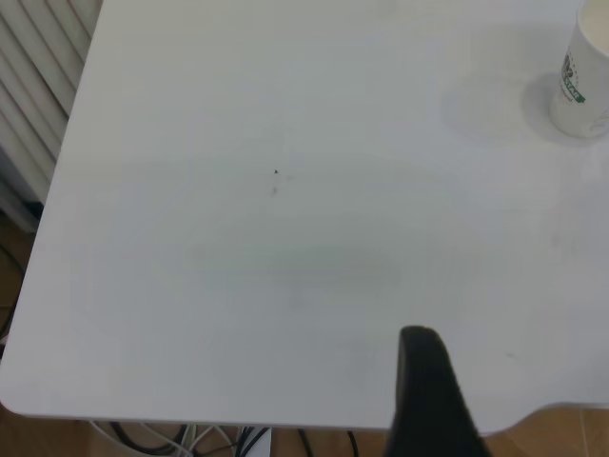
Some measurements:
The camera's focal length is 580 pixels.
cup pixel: x=582, y=80
